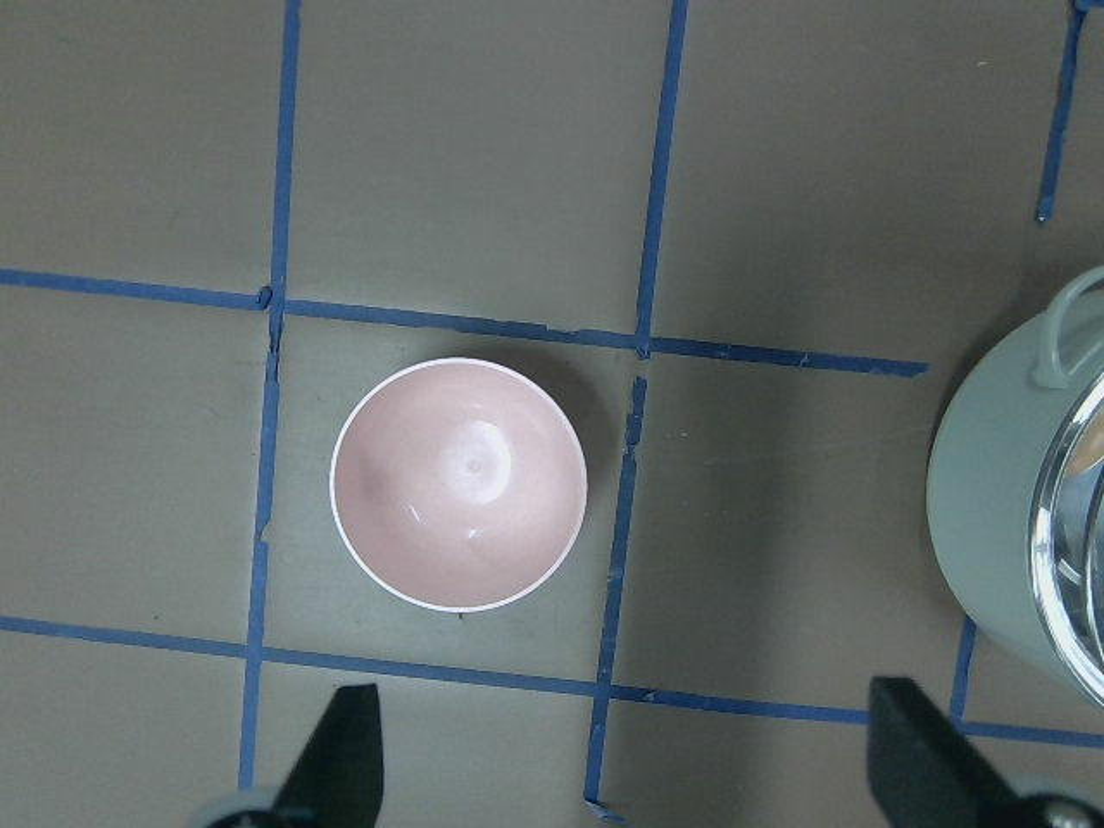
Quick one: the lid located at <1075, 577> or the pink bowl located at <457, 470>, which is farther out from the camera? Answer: pink bowl
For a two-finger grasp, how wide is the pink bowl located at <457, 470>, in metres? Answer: 0.148
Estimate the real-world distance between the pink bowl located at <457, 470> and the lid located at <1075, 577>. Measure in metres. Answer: 0.351
